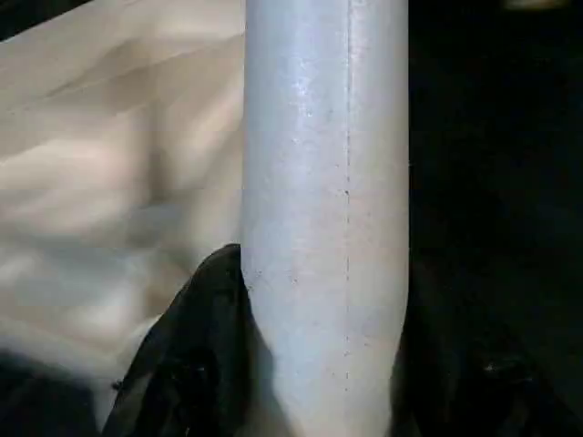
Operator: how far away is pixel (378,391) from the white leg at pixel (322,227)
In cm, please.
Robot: 4.2 cm.
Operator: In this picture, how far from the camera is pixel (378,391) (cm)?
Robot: 8.6 cm.
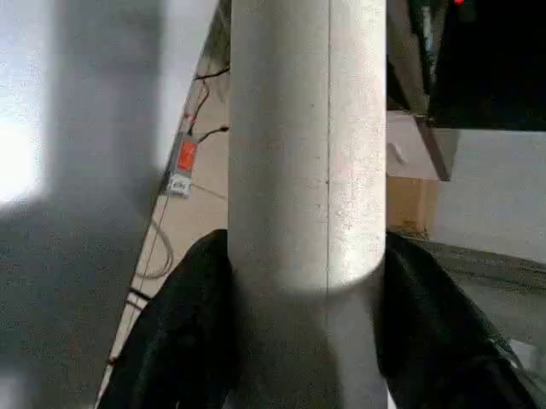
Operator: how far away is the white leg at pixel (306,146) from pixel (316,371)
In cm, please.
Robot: 4.9 cm.
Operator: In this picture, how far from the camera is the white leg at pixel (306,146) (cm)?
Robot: 7.3 cm.
